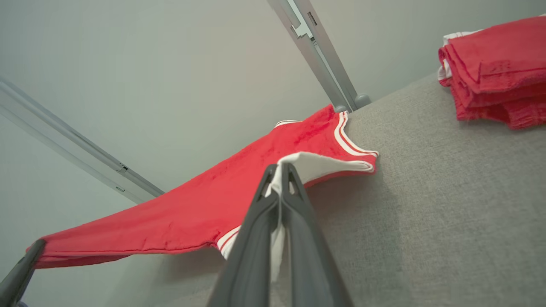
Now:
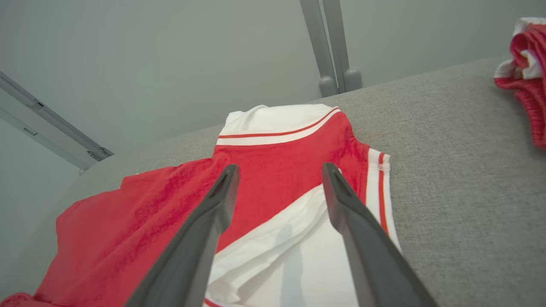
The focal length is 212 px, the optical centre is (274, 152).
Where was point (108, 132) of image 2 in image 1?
[174, 183]
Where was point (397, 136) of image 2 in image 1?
[373, 136]
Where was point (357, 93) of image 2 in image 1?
[352, 114]
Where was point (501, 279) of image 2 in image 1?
[432, 208]
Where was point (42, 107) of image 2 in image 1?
[126, 170]
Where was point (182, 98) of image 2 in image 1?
[227, 145]
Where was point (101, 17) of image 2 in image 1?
[167, 98]
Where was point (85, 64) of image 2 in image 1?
[157, 132]
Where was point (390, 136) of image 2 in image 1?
[368, 138]
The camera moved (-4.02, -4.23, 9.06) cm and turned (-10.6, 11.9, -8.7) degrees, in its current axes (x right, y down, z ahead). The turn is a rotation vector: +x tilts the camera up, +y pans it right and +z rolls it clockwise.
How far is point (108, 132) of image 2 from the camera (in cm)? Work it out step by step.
Match in image 1: (174, 183)
Lens distortion: small
With the camera's turn undone = (174, 183) rotated by (10.6, -11.9, 8.7) degrees = (113, 124)
Shift in y = 124 - 132 = -8 px, too small to triangulate
Estimated depth ~ 80.3 cm
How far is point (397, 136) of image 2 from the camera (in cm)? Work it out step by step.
Match in image 1: (373, 136)
Lens distortion: small
With the camera's turn undone = (373, 136) rotated by (10.6, -11.9, 8.7) degrees = (329, 110)
Shift in x = 329 - 397 = -68 px
Pixels from centre = 329 - 274 = 55 px
Depth = (focal length * move right - pixels from centre * move ahead) / shift = (212 * (-4.02) - 55 * 9.06) / (-68) = (-852.24 - 498.3) / (-68) = -1350.54 / (-68) = 19.9 cm
